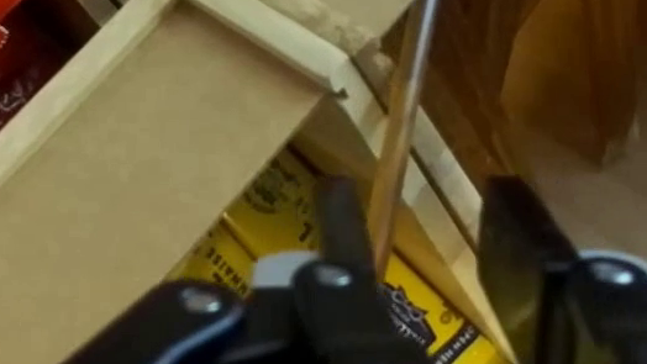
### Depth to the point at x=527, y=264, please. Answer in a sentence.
The distance from the camera to the point at x=527, y=264 is 142 mm.

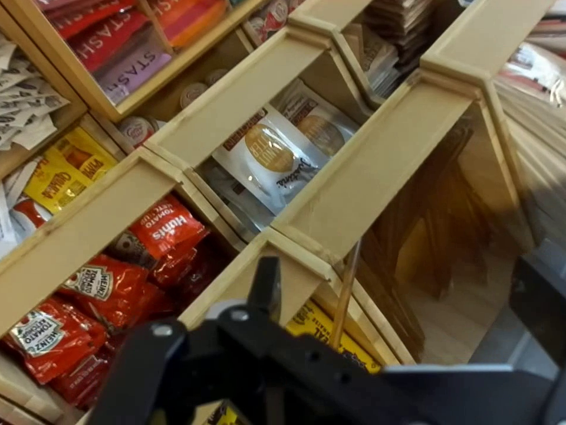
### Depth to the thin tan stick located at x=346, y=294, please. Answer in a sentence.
The distance from the camera to the thin tan stick located at x=346, y=294 is 239 mm.

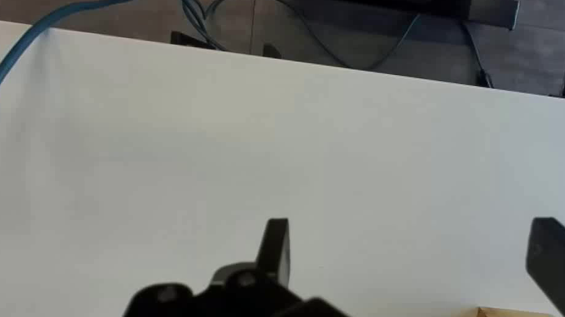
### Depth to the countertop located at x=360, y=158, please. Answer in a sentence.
The distance from the camera to the countertop located at x=360, y=158 is 459 mm.

